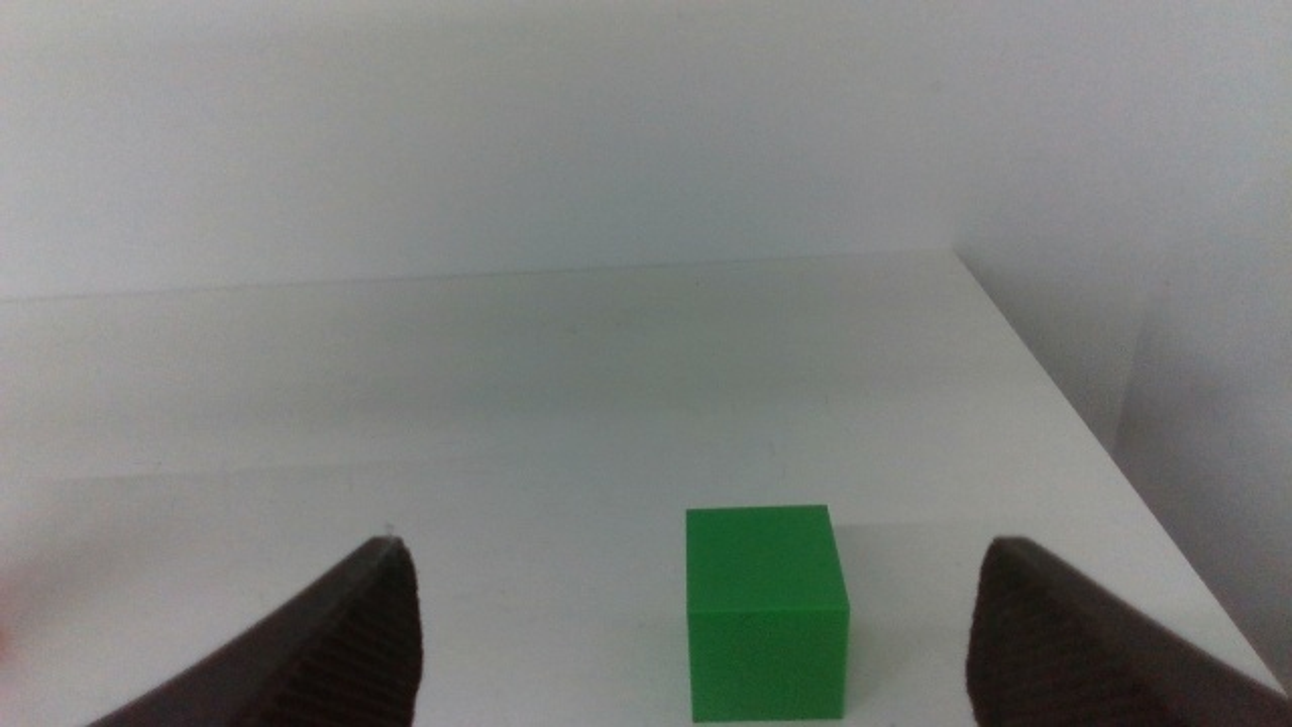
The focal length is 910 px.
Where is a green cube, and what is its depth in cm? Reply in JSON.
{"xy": [764, 574], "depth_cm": 29.9}
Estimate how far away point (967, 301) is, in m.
0.589
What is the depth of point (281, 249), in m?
0.643
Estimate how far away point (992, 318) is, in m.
0.569
